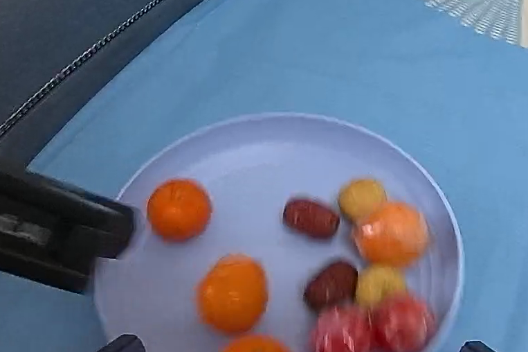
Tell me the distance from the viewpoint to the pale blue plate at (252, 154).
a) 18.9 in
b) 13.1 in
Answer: b) 13.1 in
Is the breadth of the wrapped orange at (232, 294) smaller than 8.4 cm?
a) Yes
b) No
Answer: a) Yes
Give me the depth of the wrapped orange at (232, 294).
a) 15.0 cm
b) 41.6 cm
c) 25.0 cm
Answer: c) 25.0 cm
